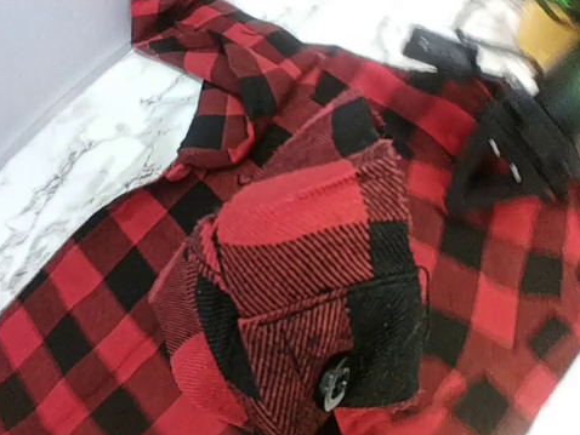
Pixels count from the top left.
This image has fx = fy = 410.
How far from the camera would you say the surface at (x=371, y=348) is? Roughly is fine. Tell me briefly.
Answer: Estimated at 80 mm.
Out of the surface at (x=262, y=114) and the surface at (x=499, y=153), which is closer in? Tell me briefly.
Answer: The surface at (x=499, y=153) sits closer.
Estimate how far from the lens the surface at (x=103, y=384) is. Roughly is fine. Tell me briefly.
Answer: 272 mm or so.
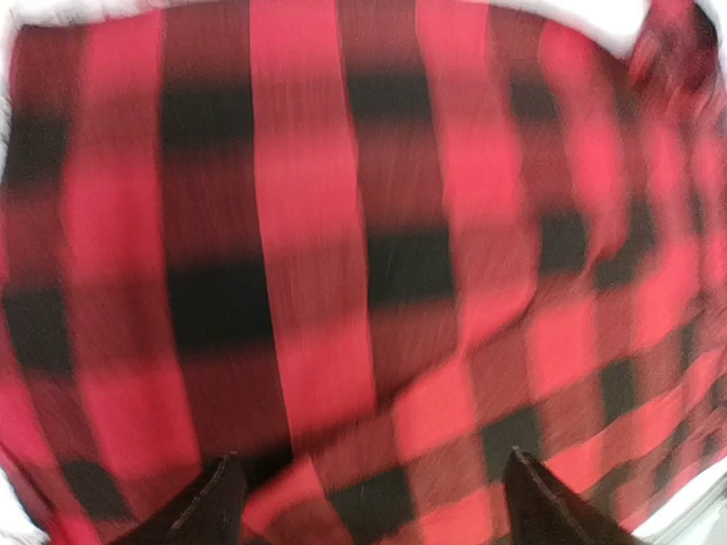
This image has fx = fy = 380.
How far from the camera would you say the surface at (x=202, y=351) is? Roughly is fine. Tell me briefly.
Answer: Estimated at 133 mm.
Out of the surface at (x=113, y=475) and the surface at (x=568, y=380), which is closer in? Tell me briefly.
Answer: The surface at (x=113, y=475) sits closer.
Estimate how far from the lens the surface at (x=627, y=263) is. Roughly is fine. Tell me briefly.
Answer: 184 mm or so.
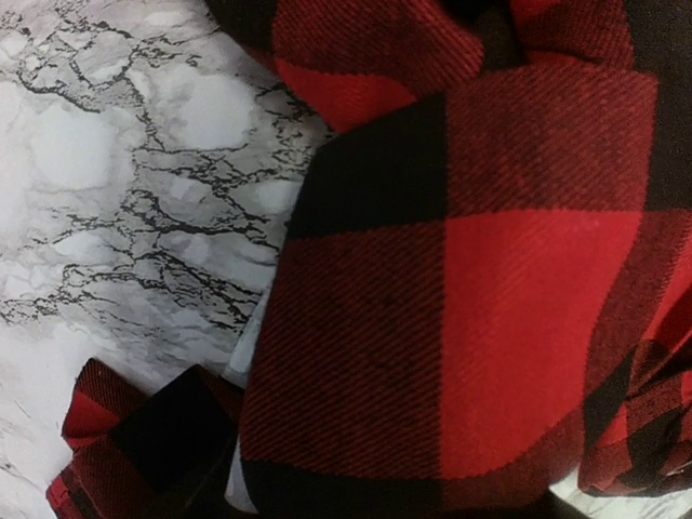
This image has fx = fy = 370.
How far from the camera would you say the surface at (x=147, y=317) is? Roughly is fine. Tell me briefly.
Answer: Estimated at 94 mm.
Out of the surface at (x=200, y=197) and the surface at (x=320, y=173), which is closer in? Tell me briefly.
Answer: The surface at (x=320, y=173) sits closer.
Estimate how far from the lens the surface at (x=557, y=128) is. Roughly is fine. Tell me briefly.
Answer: 43 mm or so.
